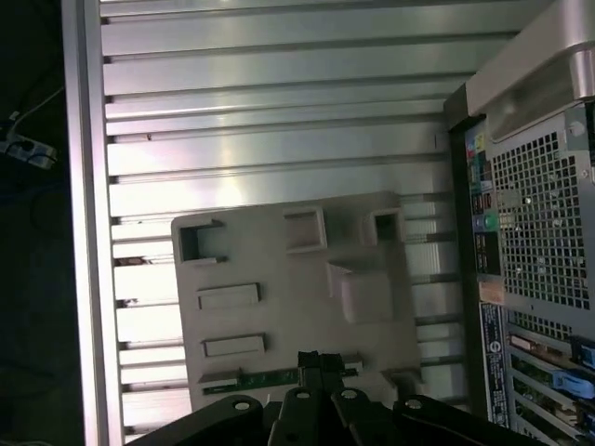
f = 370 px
**does the grey fixture plate at <280, 252> sit closer to the lens than point <35, 176> does**
Yes.

**Estimate the camera's range to point <398, 24>. Round it.**
~36cm.

**depth of point <151, 229>
Round it.**
~35cm.

**How far is point <209, 97> from me, looking through this camera? Round it.**
~36cm.

**Please compare point <533, 279> and point <227, 340> and say which is nearer to the camera.**
Point <533, 279>.

**Judging from the image, how far is the grey fixture plate at <280, 252> from point <533, 279>? Round it.**
~20cm.

